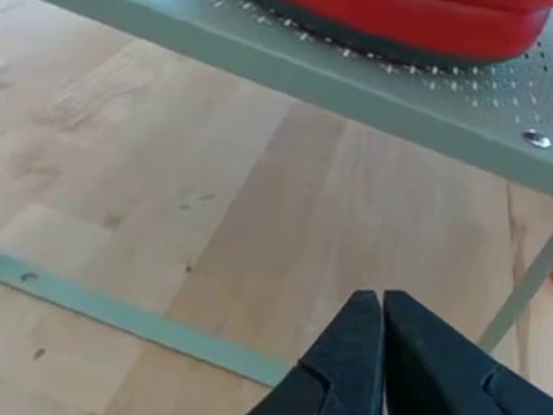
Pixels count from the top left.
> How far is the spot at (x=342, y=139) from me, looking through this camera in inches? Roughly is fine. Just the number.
18
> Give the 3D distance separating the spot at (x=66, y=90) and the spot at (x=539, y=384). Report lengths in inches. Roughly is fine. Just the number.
14
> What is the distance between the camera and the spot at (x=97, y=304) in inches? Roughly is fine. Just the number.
11
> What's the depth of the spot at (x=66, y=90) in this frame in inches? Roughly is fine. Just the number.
16
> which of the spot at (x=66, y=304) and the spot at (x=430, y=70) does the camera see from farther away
spot at (x=66, y=304)
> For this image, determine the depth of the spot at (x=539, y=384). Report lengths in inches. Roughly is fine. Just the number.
12
